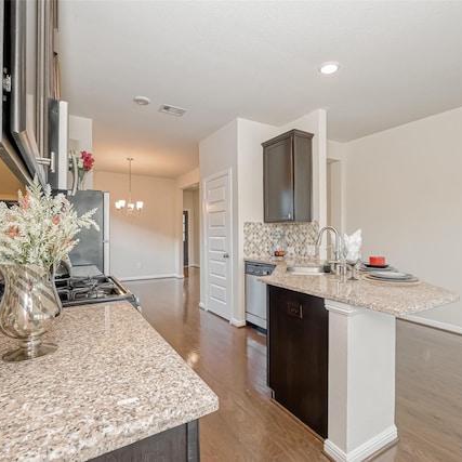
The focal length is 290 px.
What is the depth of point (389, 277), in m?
1.714
